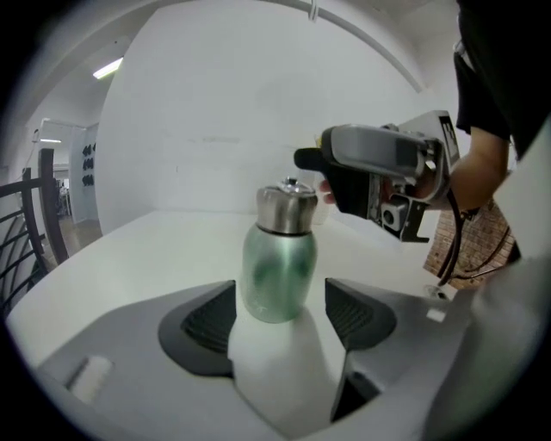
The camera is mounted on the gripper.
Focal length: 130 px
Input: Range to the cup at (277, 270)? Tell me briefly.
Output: That's 10.0 centimetres.
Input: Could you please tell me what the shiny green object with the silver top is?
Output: It appears to be a bottle or flask with a metallic lid.
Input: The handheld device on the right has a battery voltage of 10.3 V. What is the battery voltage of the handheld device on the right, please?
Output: 10.3 V.
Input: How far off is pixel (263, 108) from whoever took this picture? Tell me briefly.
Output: Its depth is about 40.9 centimetres.
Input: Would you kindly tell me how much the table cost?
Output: I can't tell from the photo.
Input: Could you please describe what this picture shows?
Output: A gripper's two dark-padded jaws are on either side of a green bottle with a metallic top on a white table, while a person on the right holds another handheld device near it.
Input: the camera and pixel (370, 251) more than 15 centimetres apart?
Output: yes
